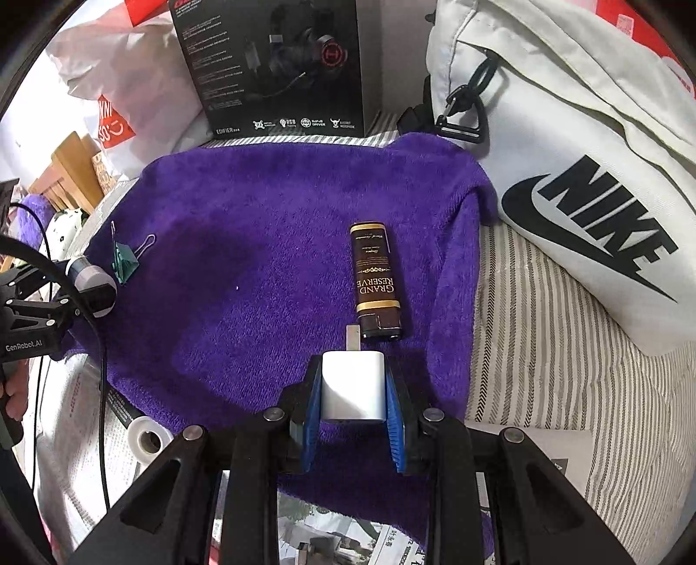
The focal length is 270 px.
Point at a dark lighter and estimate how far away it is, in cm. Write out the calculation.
Position in the image: (376, 278)
Opposite edges: (354, 283), (394, 280)
Span in pixels = √((394 - 354)² + (283 - 280)²) = 40 px
Actual span ≈ 2.2 cm
Distance = focal length × actual span / span in pixels = 270 × 2.2 / 40 = 14.8 cm
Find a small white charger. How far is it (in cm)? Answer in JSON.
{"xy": [353, 387], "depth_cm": 10.3}
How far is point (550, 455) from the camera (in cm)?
9.4
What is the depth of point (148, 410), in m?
0.093
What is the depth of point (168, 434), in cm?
9.6
